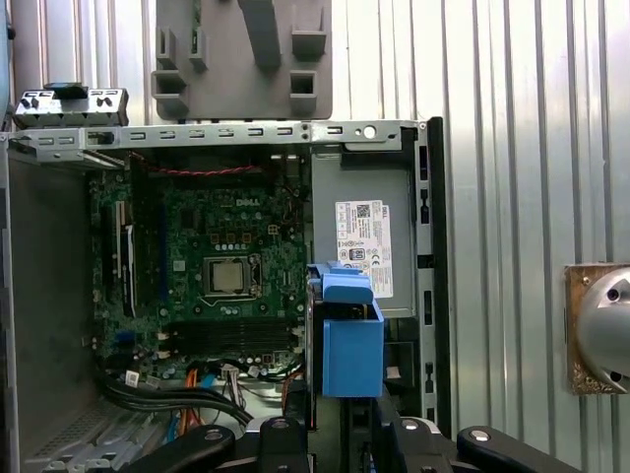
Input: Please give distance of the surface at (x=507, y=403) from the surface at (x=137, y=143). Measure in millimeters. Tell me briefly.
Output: I get 491 millimetres.
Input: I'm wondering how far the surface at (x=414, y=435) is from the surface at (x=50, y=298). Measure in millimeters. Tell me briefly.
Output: ~387 millimetres
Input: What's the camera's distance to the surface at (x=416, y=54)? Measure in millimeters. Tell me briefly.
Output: It's about 468 millimetres away.
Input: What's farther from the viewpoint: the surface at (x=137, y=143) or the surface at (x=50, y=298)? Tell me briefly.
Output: The surface at (x=50, y=298) is deeper.
